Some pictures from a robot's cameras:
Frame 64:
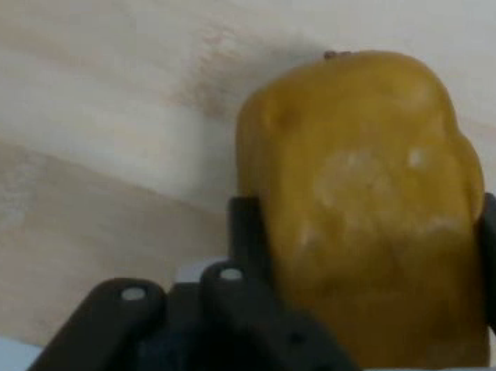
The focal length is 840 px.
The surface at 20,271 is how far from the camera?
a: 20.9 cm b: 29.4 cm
a
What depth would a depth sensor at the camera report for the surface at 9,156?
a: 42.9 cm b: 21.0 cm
b
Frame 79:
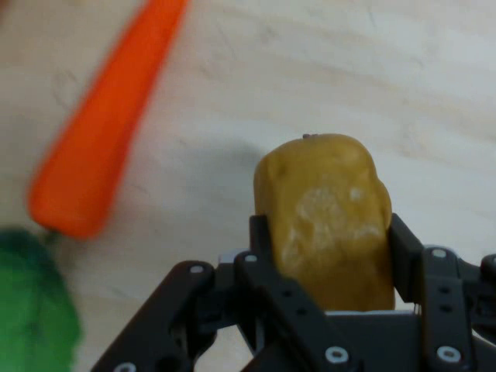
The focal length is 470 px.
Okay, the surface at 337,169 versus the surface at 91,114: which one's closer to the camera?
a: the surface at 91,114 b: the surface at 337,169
b
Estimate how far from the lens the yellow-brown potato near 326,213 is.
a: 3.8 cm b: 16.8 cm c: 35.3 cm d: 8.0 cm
b
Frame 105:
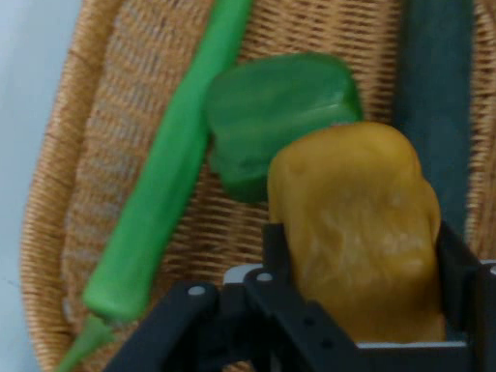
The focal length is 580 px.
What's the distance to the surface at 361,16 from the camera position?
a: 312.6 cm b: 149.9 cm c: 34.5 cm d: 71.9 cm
c
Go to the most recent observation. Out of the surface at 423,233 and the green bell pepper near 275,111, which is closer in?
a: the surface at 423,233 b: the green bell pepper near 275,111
a
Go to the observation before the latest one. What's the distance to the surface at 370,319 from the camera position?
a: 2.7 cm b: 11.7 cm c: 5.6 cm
b
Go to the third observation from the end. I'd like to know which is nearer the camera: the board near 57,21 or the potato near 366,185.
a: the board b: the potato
b
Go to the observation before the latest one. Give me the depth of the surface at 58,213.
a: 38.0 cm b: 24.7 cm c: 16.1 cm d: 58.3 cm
b
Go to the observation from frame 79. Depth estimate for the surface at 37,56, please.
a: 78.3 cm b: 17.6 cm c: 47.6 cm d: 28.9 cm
d
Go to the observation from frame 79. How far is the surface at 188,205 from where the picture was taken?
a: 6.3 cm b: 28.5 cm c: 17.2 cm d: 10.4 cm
b
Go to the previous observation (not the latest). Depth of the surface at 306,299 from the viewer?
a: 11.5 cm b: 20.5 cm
a
